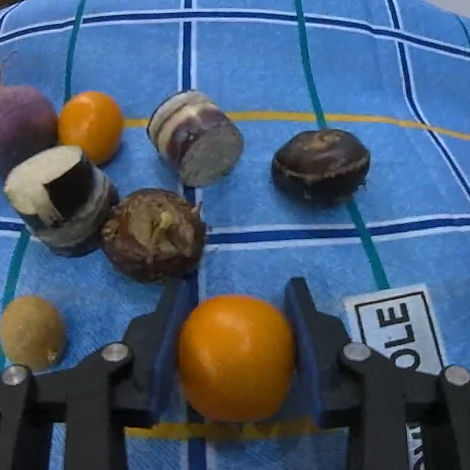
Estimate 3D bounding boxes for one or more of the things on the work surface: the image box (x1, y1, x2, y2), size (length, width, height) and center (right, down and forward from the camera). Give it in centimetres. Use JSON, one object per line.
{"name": "dark brown chestnut", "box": [102, 189, 206, 283], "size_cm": [3.6, 3.4, 1.9], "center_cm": [-3.0, 0.3, 12.9]}
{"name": "dark brown chestnut", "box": [271, 129, 370, 205], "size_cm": [3.7, 3.5, 2.3], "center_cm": [3.9, -2.8, 15.0]}

